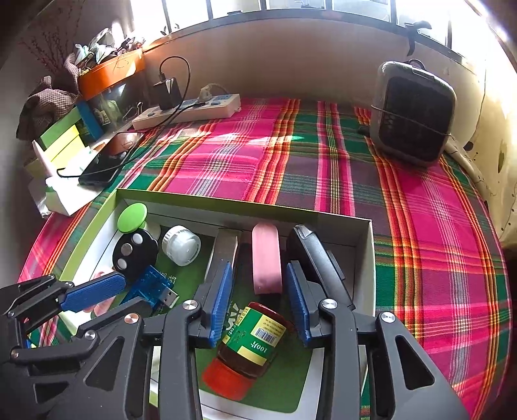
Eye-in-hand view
If the grey fan heater and the red-lidded jar exchange spots in this image, where does the red-lidded jar sit relative to the grey fan heater, left or right? Return JSON.
=> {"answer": "right"}
If the photo were rotated 90 degrees clockwise, which would be further left: the red-lidded jar or the pink bar? Return JSON.
=> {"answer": "the red-lidded jar"}
Counting the blue USB meter and the red-lidded jar, how many lie further right in the image than the red-lidded jar: none or one? Return JSON.
=> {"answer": "none"}
Suppose a radar at the camera lens pinged once. Would the echo off the grey fan heater arrive after the echo off the red-lidded jar? Return JSON.
=> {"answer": "yes"}
If the grey fan heater were knocked directly away from the blue USB meter, would it slide toward the right or left edge of the picture? Return JSON.
=> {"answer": "right"}
Suppose two grippers wait at opposite side edges of the image. Which one, right or left, has the shorter reach to the shallow green-rimmed box at 364,255? Return JSON.
=> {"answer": "right"}
